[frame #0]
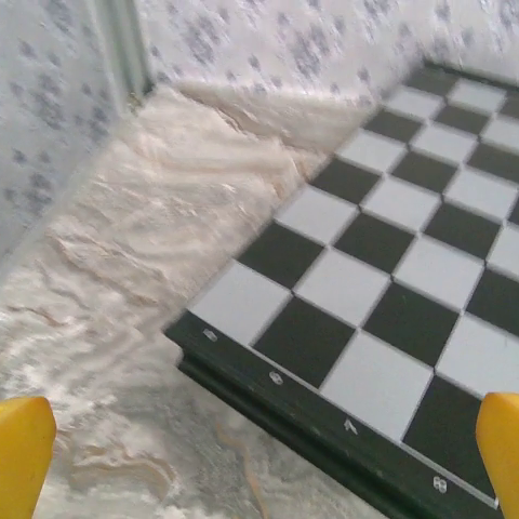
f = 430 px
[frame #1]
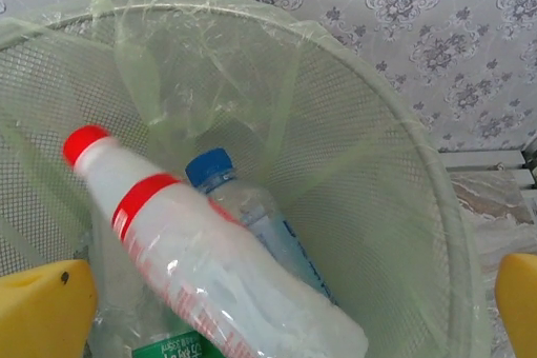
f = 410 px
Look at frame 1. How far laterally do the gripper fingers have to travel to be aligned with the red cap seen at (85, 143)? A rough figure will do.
Roughly 12 cm to the left.
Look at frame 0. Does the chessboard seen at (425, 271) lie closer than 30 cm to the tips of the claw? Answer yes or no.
yes
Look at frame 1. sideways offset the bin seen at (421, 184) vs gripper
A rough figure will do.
I'd say 6 cm to the right.
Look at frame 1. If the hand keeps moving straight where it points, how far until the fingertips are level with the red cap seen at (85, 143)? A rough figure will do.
15 cm or so.
